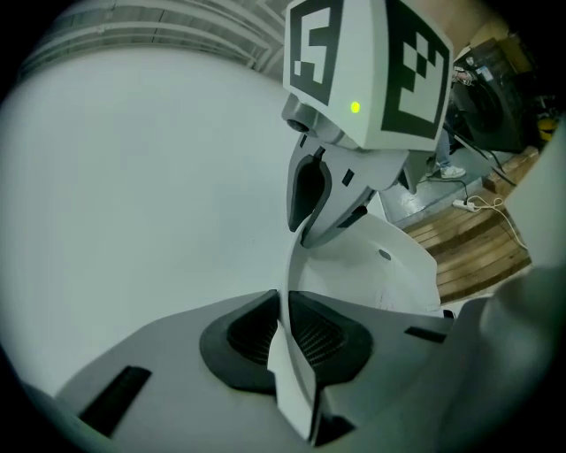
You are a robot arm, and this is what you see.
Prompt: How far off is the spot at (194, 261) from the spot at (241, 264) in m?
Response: 0.062 meters.

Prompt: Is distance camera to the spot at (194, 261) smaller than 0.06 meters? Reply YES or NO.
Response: NO.

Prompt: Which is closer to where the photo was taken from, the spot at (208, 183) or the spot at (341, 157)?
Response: The spot at (341, 157).

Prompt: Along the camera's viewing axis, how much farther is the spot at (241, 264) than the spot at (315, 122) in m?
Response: 0.100 meters.

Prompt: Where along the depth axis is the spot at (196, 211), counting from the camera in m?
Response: 0.164 meters.

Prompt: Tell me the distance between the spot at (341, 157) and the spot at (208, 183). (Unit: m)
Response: 0.194 meters.

